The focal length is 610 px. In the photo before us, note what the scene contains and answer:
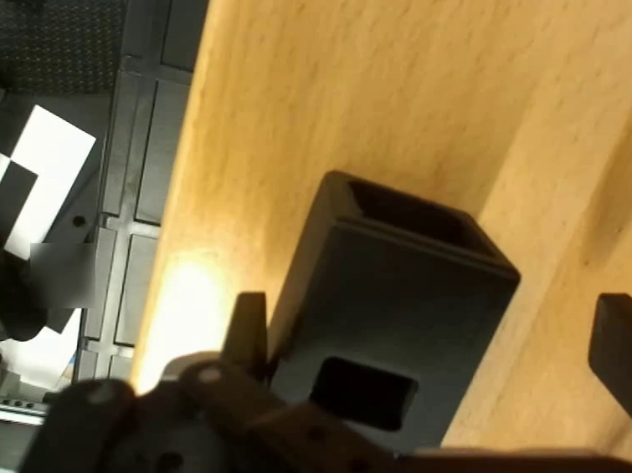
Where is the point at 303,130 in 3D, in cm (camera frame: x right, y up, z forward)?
(-0.3, 2.9, 16.8)

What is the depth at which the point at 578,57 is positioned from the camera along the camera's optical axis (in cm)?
16.3

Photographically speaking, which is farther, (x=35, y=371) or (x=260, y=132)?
(x=35, y=371)

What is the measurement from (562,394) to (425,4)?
130 mm

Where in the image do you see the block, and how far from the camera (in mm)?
[397, 301], 139 mm

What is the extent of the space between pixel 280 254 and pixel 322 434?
92 millimetres

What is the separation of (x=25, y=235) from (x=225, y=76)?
12.59 inches

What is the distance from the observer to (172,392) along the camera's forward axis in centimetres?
11.6

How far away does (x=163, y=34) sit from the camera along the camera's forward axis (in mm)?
342

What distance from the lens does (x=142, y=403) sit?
0.375 feet

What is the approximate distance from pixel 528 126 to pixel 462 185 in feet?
0.078

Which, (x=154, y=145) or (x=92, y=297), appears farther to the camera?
(x=92, y=297)

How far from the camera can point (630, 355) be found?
142 mm

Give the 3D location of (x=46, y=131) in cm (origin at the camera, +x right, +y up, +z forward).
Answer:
(-17.6, 6.9, 40.0)

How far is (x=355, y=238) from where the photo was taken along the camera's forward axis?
13.4 centimetres

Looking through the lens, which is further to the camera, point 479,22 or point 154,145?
point 154,145

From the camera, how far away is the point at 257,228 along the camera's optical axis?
0.177m

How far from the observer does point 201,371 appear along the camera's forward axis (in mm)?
115
